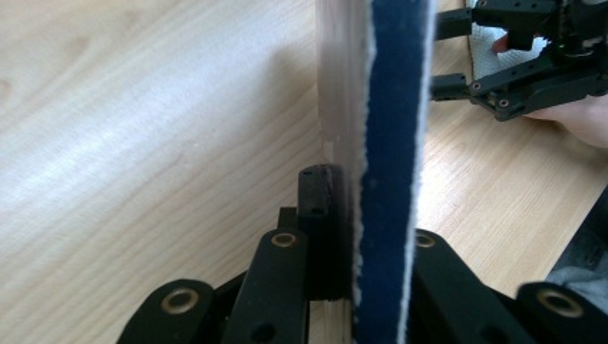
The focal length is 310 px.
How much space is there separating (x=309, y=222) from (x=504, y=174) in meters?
0.255

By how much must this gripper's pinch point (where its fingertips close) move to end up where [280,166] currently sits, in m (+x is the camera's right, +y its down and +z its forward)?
(-0.026, -0.010, 0.104)

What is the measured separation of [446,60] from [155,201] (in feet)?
0.854

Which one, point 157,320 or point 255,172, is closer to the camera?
point 157,320

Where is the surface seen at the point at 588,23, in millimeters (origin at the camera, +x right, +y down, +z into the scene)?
(165, -86, 179)

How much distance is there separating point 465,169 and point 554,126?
12.0cm

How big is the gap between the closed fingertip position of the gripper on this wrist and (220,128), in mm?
123

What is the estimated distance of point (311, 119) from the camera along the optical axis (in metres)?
0.229

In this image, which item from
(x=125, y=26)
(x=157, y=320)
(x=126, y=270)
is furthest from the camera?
(x=125, y=26)

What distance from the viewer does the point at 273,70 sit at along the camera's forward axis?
0.742ft

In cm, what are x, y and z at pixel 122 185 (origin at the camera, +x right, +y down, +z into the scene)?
(-11.0, 0.8, 18.8)

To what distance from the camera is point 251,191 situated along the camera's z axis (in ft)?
0.687

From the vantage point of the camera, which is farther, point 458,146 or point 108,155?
point 458,146

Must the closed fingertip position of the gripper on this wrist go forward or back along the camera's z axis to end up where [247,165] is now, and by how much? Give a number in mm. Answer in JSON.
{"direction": "forward", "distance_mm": 98}

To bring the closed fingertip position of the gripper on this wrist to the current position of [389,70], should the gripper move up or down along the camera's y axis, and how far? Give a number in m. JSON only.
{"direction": "up", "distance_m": 0.019}

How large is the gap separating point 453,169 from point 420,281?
0.221 metres

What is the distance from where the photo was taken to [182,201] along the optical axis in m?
0.196

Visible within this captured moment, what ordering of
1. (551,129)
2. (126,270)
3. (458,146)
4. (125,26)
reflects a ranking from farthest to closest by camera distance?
(551,129) → (458,146) → (125,26) → (126,270)

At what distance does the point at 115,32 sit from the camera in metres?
0.200

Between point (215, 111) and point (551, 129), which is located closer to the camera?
point (215, 111)

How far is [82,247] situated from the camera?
0.582 feet

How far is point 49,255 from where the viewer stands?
0.172 metres

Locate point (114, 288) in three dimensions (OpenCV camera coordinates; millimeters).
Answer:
(-110, 68, 179)

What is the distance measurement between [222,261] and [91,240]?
77 millimetres

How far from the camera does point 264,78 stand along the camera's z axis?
22.4cm

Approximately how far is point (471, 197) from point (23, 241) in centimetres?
30.7

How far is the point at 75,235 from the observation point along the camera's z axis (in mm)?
177
